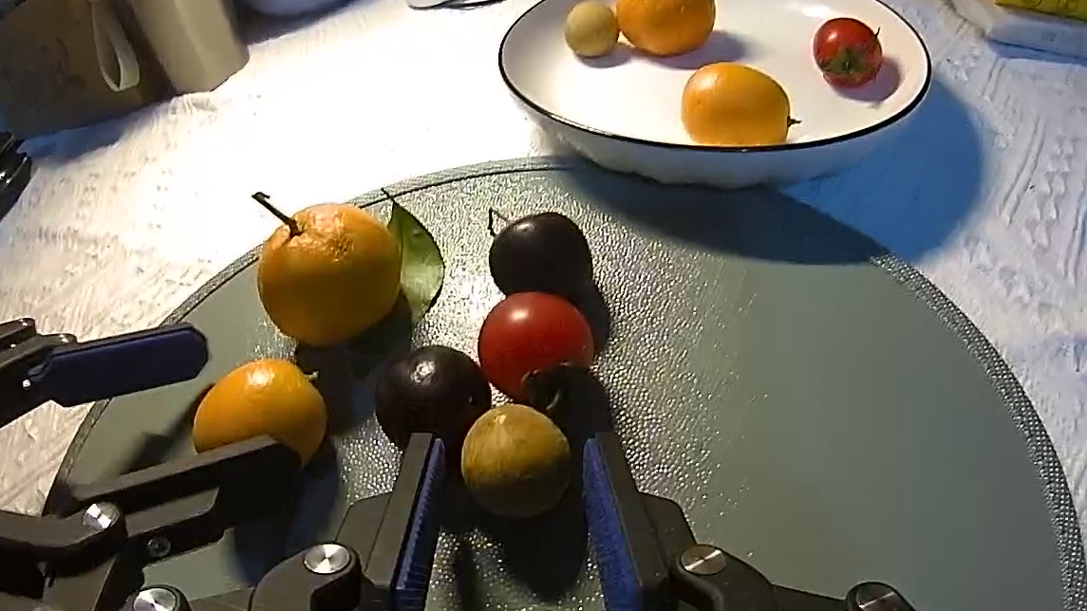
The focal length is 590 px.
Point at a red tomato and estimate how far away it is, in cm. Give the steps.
Pixel: (536, 345)
Edge pixels: (479, 363), (581, 314)
Apparent size = sqrt((581 - 479)^2 + (363 - 314)^2) = 113 px
Physical size: about 2.7 cm
Depth = focal length * physical size / apparent size = 590 * 2.7 / 113 = 14.1 cm
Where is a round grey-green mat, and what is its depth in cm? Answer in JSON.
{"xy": [807, 435], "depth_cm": 12.5}
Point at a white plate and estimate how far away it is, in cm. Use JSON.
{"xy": [883, 122], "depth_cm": 14.8}
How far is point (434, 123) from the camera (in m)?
0.257
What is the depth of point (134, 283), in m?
0.231
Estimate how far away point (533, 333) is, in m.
0.134
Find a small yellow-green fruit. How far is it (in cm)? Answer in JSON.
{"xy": [517, 461], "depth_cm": 11.7}
